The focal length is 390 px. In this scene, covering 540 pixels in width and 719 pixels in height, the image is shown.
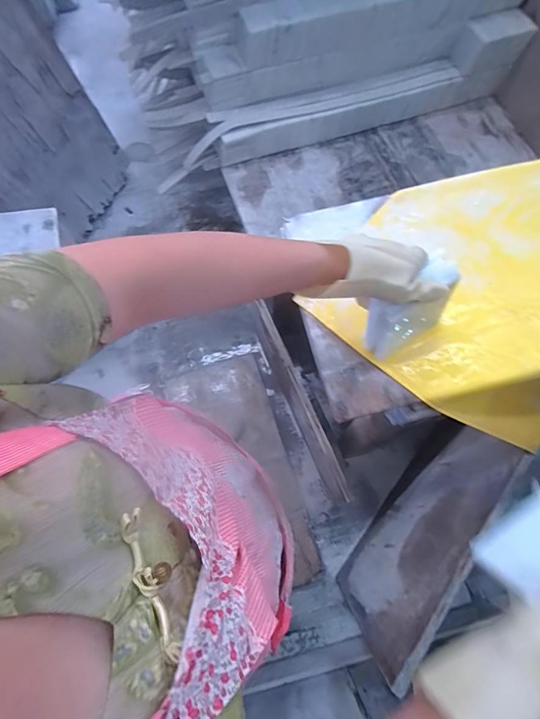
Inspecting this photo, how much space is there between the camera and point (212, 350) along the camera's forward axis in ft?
4.45

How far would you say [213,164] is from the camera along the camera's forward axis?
1314 mm

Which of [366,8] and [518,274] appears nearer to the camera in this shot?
[518,274]

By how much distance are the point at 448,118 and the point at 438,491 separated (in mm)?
1272

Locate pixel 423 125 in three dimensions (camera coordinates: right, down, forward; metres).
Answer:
(0.540, -0.823, 1.335)

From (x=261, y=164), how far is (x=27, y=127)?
2.321 ft

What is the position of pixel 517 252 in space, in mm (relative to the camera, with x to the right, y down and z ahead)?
(352, -152, 540)

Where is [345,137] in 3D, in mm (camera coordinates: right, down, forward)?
(259, -760, 1312)

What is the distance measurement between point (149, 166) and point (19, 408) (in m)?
1.72

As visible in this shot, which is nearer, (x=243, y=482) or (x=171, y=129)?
(x=243, y=482)

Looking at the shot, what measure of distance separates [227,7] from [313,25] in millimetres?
242

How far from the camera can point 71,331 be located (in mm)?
226

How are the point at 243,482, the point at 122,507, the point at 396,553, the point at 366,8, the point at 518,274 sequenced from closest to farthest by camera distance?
the point at 122,507 → the point at 243,482 → the point at 518,274 → the point at 396,553 → the point at 366,8

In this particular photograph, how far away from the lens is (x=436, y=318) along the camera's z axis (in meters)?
0.49

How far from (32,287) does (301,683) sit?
0.91 m

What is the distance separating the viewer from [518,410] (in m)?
0.60

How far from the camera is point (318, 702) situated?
2.325ft

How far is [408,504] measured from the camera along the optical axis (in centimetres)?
96.4

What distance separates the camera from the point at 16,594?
0.16m

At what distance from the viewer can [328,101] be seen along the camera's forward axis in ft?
4.08

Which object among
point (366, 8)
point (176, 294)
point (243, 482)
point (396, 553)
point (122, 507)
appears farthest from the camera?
point (366, 8)

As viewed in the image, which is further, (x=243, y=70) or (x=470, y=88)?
(x=470, y=88)

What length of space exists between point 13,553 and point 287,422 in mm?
1127
